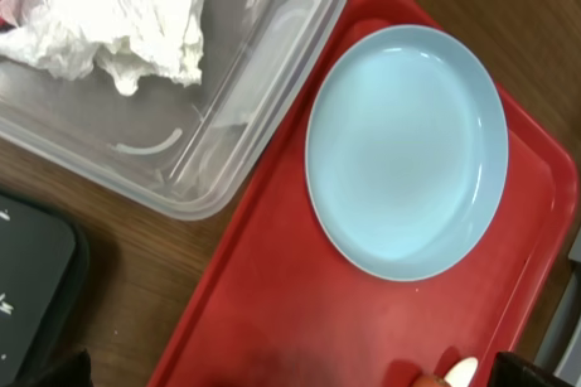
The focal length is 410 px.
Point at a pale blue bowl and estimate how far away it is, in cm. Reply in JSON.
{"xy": [408, 131], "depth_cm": 31.7}
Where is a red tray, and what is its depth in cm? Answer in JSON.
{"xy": [305, 334], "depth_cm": 30.5}
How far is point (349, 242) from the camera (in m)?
0.306
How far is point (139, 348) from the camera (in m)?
0.260
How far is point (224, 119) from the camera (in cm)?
25.7
